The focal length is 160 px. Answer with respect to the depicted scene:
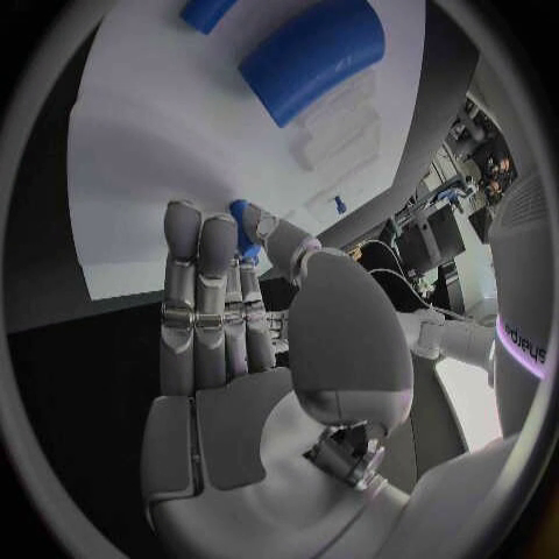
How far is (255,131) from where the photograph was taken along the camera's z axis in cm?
8.3

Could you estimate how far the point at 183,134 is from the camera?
0.207ft

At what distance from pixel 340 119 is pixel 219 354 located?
0.16m

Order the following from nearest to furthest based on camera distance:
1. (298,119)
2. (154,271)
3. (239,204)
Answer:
(298,119)
(239,204)
(154,271)

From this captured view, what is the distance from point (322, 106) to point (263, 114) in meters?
0.04

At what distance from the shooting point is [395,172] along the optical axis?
211mm

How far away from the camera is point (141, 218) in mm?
88

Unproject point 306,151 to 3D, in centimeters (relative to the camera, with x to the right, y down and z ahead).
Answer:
(2.7, -8.5, 11.5)

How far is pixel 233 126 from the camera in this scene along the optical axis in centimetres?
7.4

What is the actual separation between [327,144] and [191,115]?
10.8 centimetres

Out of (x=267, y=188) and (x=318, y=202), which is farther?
(x=318, y=202)

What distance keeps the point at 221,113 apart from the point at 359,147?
135mm

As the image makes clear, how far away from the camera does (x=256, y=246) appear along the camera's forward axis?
0.376 feet

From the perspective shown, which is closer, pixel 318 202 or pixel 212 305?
pixel 212 305

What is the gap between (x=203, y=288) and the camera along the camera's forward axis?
0.08 metres

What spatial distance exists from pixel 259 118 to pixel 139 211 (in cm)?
9.4

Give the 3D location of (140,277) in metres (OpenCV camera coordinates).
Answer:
(-0.167, -0.001, 0.154)

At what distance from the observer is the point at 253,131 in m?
0.08

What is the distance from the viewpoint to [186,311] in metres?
0.07

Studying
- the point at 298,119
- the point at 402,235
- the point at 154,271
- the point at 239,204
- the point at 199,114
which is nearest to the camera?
the point at 199,114

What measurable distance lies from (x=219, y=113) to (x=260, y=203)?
92 millimetres

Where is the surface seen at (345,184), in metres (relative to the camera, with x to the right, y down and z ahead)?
(0.092, -0.099, 0.181)

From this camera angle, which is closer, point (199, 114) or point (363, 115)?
point (199, 114)
